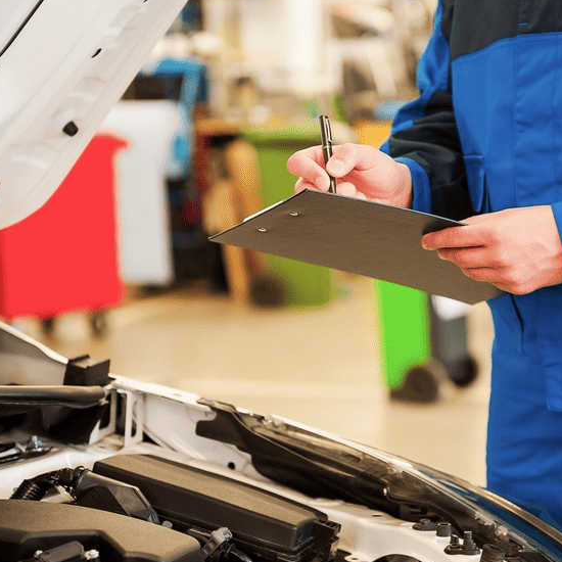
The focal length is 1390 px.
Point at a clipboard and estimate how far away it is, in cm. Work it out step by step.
Pixel: (358, 242)
Endpoints: (213, 236), (503, 291)
Size in the image = √((503 − 213)² + (291 − 236)²) = 295 px
Actual size ≈ 30.3 cm
Depth = focal length × actual size ÷ size in the image = 1390 × 30.3 ÷ 295 = 142.8 cm
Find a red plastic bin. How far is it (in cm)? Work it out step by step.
Pixel: (57, 246)
Endpoints: (0, 316), (127, 144)
Size in the image = √((127 − 0)² + (316 − 144)²) = 214 px
Actual size ≈ 62.4 cm
Depth = focal length × actual size ÷ size in the image = 1390 × 62.4 ÷ 214 = 405.3 cm
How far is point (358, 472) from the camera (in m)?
1.508
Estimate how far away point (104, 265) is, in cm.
426.2
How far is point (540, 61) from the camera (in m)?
1.439
